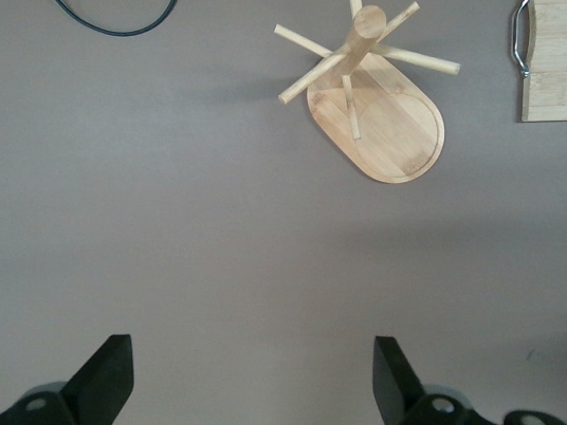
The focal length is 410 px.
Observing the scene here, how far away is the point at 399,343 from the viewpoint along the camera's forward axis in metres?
0.649

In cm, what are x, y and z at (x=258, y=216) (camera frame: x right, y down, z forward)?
(-3.8, 0.5, 62.5)

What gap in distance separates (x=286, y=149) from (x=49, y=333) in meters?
0.492

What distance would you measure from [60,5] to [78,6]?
27 mm

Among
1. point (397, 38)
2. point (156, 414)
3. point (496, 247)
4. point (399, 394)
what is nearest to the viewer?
point (399, 394)

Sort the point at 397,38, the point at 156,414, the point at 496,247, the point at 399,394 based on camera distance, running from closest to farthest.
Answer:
the point at 399,394, the point at 397,38, the point at 496,247, the point at 156,414

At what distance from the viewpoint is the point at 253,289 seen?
2.112 feet

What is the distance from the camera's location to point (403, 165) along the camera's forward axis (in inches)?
23.47

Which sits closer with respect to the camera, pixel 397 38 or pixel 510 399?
pixel 397 38

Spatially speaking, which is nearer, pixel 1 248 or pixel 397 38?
pixel 397 38

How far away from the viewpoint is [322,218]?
0.622m

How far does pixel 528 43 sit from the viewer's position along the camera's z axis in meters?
0.564

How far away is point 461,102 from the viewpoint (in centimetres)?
58.6

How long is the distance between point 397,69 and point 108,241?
1.658ft

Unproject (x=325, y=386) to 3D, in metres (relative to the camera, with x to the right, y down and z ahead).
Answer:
(0.067, 0.281, 0.665)

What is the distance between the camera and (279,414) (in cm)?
67.6

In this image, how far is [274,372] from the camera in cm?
66.5

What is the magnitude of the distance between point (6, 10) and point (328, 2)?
47.2 cm

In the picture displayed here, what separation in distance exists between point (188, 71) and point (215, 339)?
16.45 inches

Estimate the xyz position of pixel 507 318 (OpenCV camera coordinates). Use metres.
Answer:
(0.345, 0.164, 0.635)

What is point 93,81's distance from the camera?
23.71 inches

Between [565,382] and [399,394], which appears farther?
[565,382]

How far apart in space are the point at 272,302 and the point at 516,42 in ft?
1.696
